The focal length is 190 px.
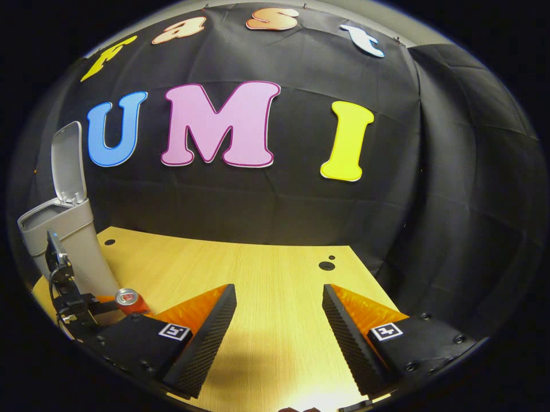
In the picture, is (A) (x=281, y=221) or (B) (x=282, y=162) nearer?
(B) (x=282, y=162)

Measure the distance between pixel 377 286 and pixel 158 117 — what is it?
916 millimetres

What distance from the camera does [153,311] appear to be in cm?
27.9

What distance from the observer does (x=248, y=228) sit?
0.634 m

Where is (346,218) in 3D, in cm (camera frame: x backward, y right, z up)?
(-65.0, 26.9, -5.4)

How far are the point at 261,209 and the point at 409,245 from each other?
2.202 feet

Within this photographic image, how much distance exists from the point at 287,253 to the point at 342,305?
0.555 meters

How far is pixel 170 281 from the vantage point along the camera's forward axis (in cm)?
40.3

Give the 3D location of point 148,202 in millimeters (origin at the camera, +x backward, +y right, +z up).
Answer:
(-550, -463, 17)

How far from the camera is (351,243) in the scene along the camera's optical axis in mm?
707

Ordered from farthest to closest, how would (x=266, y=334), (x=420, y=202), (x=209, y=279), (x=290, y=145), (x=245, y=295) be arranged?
(x=420, y=202) → (x=290, y=145) → (x=209, y=279) → (x=245, y=295) → (x=266, y=334)

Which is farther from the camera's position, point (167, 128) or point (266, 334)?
point (167, 128)

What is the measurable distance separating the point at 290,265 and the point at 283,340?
30.6cm

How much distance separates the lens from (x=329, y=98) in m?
0.463

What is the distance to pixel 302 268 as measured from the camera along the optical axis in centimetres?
55.3

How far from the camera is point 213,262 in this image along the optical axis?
0.532m

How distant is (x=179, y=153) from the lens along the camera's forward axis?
1.583 feet

